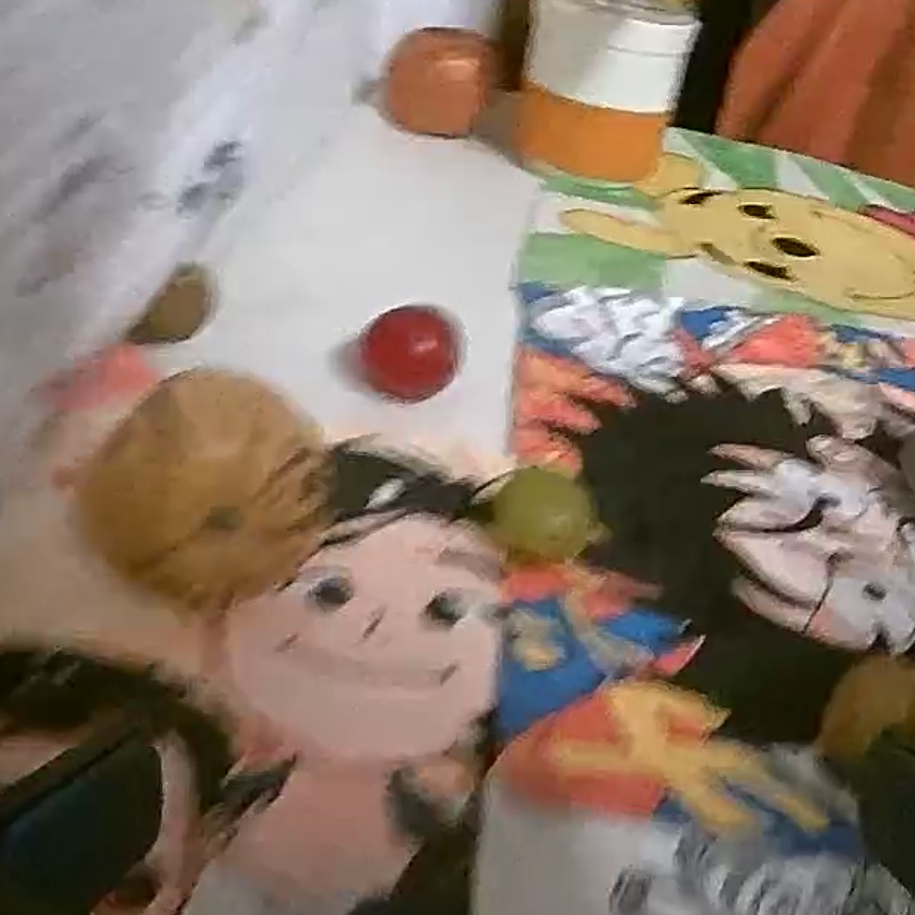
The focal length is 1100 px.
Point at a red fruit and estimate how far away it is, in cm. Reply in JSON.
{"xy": [413, 343], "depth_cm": 33.5}
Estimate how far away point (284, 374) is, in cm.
34.3
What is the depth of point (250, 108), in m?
0.325
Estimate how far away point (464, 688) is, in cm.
24.5
